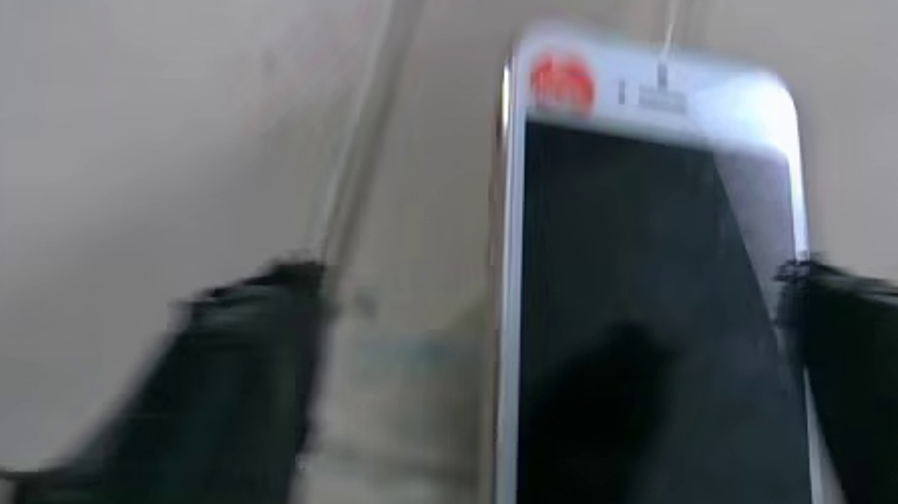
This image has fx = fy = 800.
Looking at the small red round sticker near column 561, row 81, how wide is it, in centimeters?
Around 1.0 cm across.
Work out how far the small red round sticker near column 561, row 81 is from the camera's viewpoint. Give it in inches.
Approximately 4.8 in.
